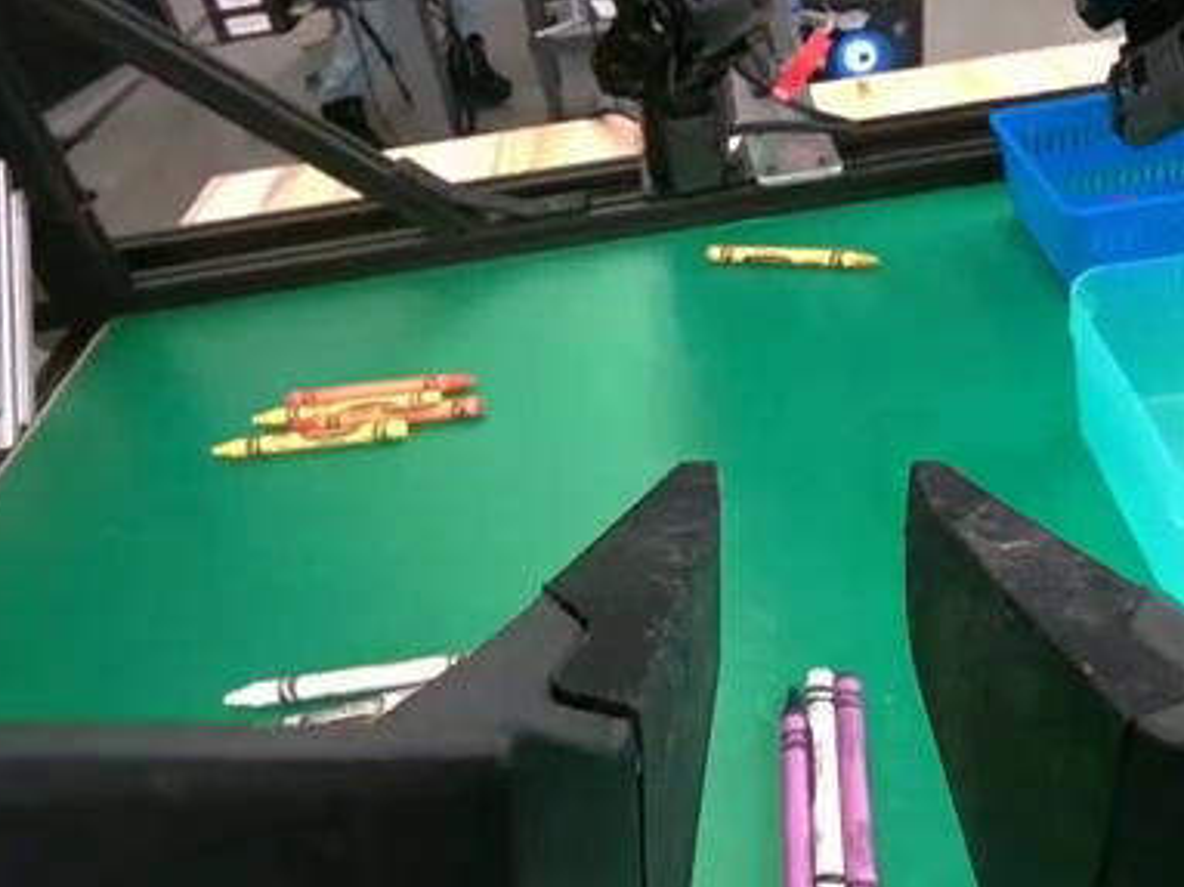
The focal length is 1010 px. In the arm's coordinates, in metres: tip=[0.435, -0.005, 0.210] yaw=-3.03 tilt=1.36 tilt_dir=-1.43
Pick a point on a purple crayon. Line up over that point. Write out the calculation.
Purple crayon: at (860, 866)
Going straight down, the gripper lands: below the picture
Error right in the picture ~ -0.001 m
Error up in the picture ~ 0.075 m
Picture right, in the arm's axes = (cos(yaw), sin(yaw)) = (cos(-3.03), sin(-3.03)) = (-0.994, -0.111)
Picture up, in the arm's axes = (-sin(yaw), cos(yaw)) = (0.111, -0.994)
Move = error right * picture right + error up * picture up = -0.001 * (-0.994, -0.111) + 0.075 * (0.111, -0.994) = (0.009, -0.074) m
New position = tip + move = (0.435, -0.005) + (0.009, -0.074) = (0.444, -0.079) m
Length of the move = sqrt(0.009**2 + (-0.074)**2) = 0.075 m
Lined up to begin with (within 0.02 m)? 0.075 >= 0.02, so no
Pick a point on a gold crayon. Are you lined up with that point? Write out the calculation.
Gold crayon: at (737, 258)
Going straight down, the gripper lands: below the picture
Error right in the picture ~ -0.034 m
Error up in the picture ~ 0.410 m
Picture right, in the arm's axes = (cos(yaw), sin(yaw)) = (cos(-3.03), sin(-3.03)) = (-0.994, -0.111)
Picture up, in the arm's axes = (-sin(yaw), cos(yaw)) = (0.111, -0.994)
Move = error right * picture right + error up * picture up = -0.034 * (-0.994, -0.111) + 0.410 * (0.111, -0.994) = (0.079, -0.404) m
New position = tip + move = (0.435, -0.005) + (0.079, -0.404) = (0.514, -0.409) m
Length of the move = sqrt(0.079**2 + (-0.404)**2) = 0.412 m
Lined up (within 0.02 m)? 0.412 >= 0.02, so no
